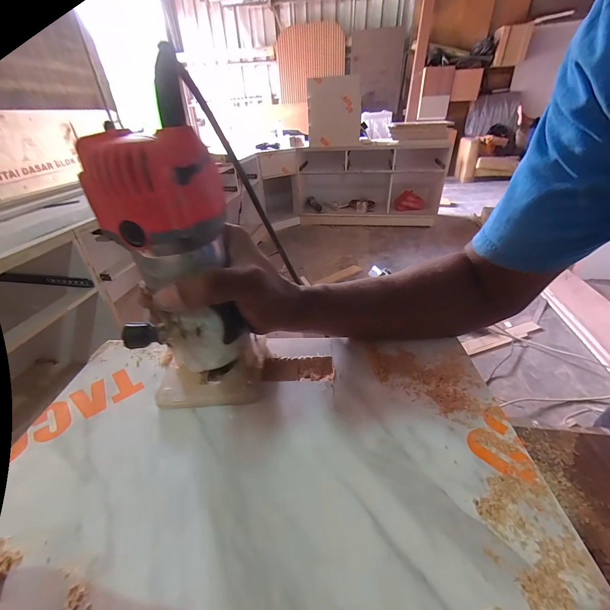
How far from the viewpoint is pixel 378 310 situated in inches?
11.44

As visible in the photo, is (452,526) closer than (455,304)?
Yes

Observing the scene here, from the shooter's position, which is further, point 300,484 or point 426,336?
point 426,336

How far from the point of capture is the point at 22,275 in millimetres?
1168

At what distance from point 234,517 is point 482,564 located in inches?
5.67

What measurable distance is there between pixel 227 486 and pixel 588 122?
348 millimetres

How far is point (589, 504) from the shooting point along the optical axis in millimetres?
199

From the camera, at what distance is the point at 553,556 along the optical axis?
0.160 metres

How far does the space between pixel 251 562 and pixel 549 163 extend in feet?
1.122

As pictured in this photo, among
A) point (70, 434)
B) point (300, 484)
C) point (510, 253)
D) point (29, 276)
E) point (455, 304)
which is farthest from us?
point (29, 276)

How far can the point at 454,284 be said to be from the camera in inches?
11.52

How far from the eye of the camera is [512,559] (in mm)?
160

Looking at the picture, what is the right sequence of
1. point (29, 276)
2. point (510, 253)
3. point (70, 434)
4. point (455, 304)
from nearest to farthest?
point (70, 434), point (510, 253), point (455, 304), point (29, 276)

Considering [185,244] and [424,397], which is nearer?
[185,244]

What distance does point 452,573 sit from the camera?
0.156 meters

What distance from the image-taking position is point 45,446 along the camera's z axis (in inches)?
9.03

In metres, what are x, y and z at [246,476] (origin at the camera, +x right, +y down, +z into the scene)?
(-0.041, 0.119, 0.201)

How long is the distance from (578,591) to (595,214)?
239mm

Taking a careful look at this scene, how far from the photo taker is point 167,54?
0.179 meters

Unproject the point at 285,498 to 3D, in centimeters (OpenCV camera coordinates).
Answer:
(-1.3, 12.8, 19.0)

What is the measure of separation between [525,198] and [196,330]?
0.944 ft

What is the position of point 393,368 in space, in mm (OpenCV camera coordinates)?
(85, 61, 277)

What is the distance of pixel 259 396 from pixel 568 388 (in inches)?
66.05
